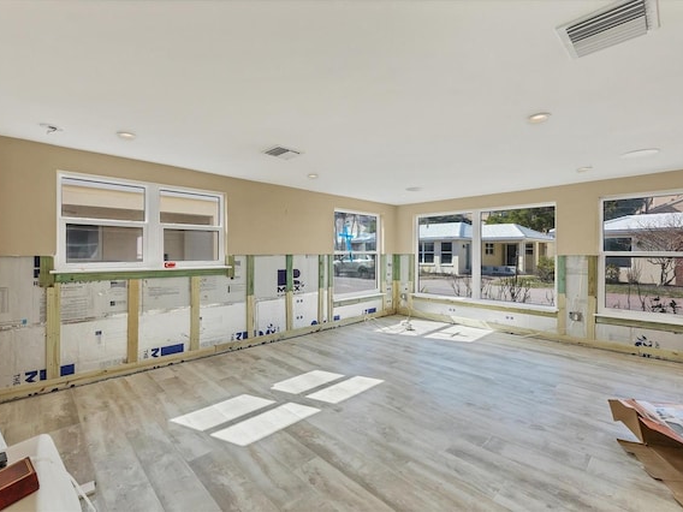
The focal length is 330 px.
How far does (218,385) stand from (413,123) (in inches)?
126

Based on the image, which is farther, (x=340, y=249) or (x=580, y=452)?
(x=340, y=249)

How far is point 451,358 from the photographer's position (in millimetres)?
4290

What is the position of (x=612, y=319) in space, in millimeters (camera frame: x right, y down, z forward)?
(3901, 906, 4645)

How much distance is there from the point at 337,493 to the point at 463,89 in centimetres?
264

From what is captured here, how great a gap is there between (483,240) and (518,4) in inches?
201

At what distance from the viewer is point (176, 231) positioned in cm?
434

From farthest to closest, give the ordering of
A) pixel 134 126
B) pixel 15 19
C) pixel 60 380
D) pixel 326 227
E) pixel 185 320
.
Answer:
1. pixel 326 227
2. pixel 185 320
3. pixel 60 380
4. pixel 134 126
5. pixel 15 19

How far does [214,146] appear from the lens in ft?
11.1

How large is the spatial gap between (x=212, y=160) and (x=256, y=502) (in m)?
3.42

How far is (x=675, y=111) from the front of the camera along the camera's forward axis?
241cm

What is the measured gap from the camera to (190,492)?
1.95 metres

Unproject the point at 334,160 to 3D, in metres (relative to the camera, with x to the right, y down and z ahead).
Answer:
(-0.07, -1.12, 3.85)

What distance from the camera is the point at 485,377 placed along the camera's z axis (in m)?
3.62

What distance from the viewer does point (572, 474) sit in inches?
80.9

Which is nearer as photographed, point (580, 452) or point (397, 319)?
point (580, 452)

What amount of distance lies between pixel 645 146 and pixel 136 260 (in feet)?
18.7

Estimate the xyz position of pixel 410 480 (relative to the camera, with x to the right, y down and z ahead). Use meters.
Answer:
(0.43, 1.38, 2.02)

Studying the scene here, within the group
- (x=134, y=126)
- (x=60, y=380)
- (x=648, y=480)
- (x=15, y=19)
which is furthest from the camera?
(x=60, y=380)

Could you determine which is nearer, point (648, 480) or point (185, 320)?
point (648, 480)

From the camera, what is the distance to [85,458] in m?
2.26

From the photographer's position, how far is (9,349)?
10.5 ft

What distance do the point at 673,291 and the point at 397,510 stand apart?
4930mm
